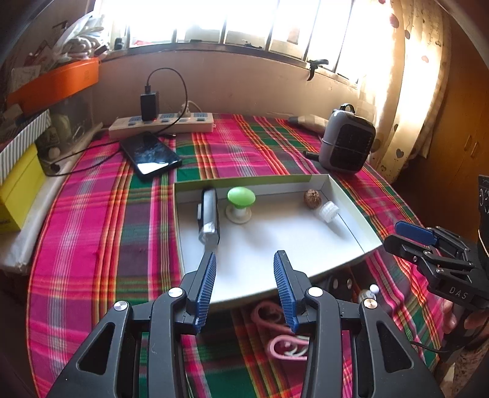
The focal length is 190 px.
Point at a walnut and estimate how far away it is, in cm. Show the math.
Pixel: (312, 198)
Opposite edges: (307, 190), (316, 208)
Apparent size = √((316 − 307)² + (208 − 190)²) = 20 px
Real size ≈ 2.9 cm
Distance = focal length × real size ÷ apparent size = 190 × 2.9 ÷ 20 = 27.6 cm
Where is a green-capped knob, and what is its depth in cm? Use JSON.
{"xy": [240, 204], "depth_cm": 21.3}
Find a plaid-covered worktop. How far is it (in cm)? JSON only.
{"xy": [92, 220], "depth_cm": 19.0}
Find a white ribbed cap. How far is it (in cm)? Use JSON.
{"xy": [329, 211], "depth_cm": 24.3}
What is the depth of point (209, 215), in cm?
19.7
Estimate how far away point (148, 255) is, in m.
0.18
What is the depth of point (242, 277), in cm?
18.2
